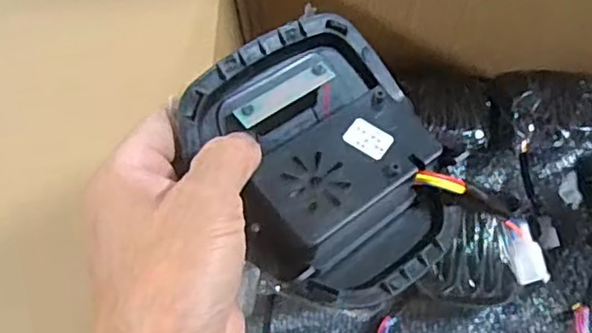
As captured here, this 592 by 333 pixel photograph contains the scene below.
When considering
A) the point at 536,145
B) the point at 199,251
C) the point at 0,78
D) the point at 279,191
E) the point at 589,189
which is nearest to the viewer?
the point at 199,251

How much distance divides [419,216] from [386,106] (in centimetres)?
5.6

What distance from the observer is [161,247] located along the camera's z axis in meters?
0.229

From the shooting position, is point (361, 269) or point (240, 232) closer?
point (240, 232)

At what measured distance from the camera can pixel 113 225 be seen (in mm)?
234

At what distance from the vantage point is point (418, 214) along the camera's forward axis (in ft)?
1.002

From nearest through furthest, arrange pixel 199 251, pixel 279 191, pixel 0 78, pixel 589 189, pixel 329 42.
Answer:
pixel 199 251 < pixel 279 191 < pixel 329 42 < pixel 0 78 < pixel 589 189

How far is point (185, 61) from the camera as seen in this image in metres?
0.479

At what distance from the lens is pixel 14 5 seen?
48.4 cm

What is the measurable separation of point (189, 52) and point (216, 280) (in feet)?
0.953

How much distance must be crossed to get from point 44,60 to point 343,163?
29.9cm

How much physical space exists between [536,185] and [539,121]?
6.3 cm

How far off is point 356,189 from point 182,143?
8.1cm

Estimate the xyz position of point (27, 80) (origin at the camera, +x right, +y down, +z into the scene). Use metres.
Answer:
(-0.202, -0.065, 0.471)

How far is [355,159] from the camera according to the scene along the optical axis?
0.939ft

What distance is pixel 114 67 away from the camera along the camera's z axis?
48.2 cm

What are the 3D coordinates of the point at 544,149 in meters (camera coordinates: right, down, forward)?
(0.244, -0.016, 0.606)

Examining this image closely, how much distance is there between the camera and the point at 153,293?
221 millimetres

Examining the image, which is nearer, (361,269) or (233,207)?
(233,207)

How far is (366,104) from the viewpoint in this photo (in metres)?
0.302

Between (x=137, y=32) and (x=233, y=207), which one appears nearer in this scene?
(x=233, y=207)

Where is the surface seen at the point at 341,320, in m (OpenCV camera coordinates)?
(0.043, 0.145, 0.587)

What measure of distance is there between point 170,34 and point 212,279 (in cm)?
30.5
